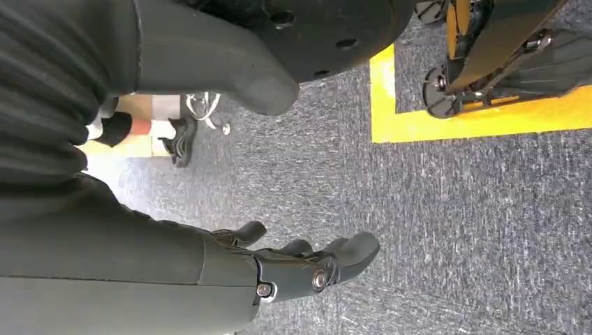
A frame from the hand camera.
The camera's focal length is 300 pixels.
Question: Where in the image do you see the yellow floor marking, and how far from the camera (in cm)?
Answer: <475, 118>, 53.9 cm

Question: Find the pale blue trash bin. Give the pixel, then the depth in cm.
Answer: The camera can't see the pale blue trash bin from here.

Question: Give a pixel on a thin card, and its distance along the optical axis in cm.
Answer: I can't tell, because I don't see any thin card.

